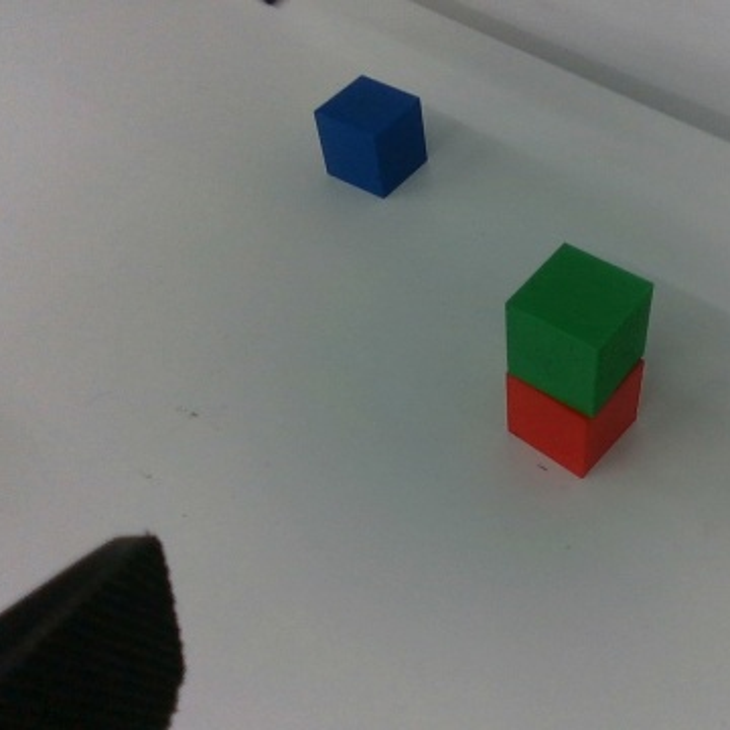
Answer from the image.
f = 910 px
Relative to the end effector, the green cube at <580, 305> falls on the right.
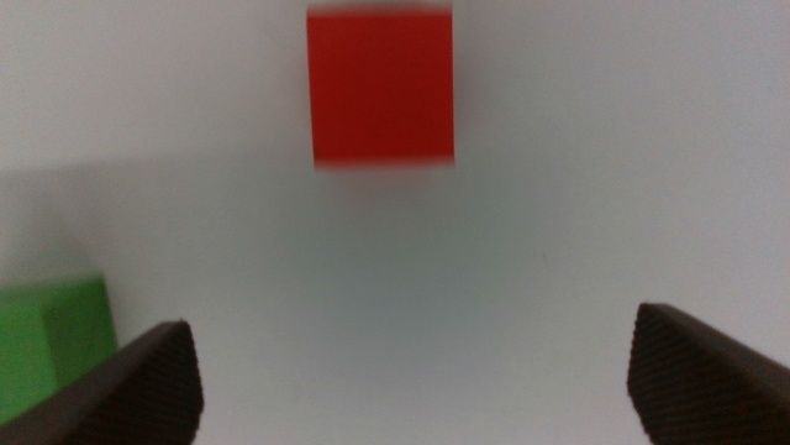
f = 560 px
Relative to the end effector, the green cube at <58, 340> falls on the left.
